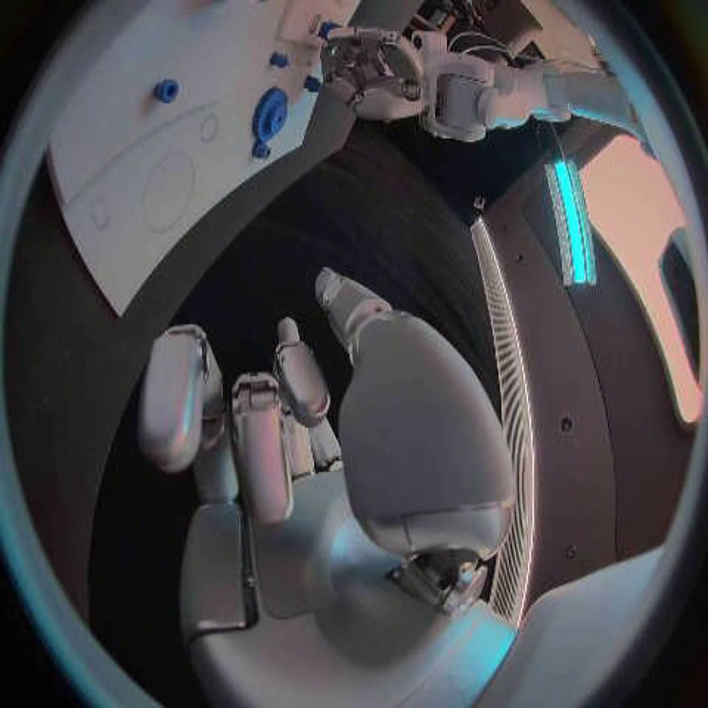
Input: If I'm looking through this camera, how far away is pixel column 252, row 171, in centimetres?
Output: Roughly 22.6 centimetres.
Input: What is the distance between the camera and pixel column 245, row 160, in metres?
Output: Roughly 0.194 metres.
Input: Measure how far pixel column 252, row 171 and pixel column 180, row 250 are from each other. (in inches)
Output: Roughly 5.5 inches.
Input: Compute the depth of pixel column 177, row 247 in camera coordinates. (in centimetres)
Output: Roughly 16.8 centimetres.
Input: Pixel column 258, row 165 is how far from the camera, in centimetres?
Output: Roughly 23.0 centimetres.
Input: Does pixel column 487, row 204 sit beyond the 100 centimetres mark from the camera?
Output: Yes.
